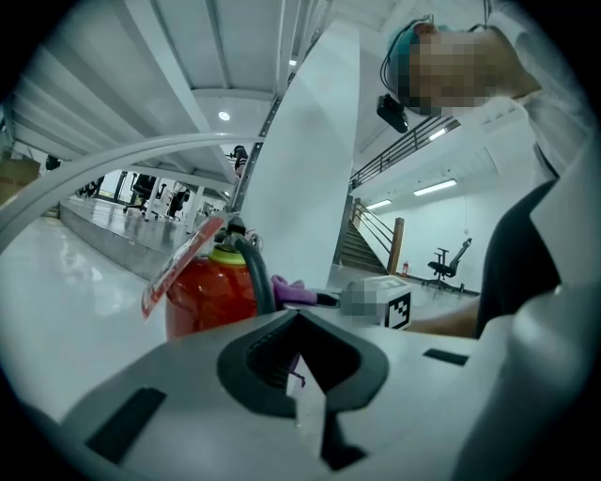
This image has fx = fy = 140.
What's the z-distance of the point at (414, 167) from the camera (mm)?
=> around 2430 mm
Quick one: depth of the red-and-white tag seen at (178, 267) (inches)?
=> around 4.1 in
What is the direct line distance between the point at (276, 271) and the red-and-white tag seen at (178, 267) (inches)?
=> around 7.4 in
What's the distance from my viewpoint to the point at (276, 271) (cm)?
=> around 27.8 cm
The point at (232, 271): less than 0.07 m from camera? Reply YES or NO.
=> NO
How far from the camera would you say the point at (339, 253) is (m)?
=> around 2.394 m
